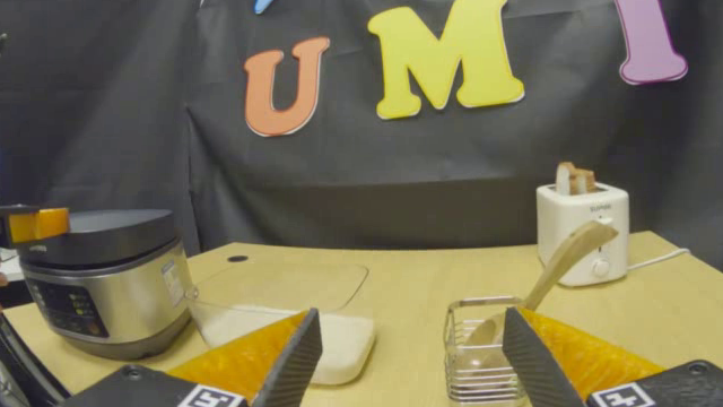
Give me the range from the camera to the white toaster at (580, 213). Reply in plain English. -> Close to 19.1 inches.
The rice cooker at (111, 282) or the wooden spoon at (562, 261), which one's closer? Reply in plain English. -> It's the wooden spoon.
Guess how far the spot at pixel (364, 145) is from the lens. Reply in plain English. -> I'd say 35.6 inches.
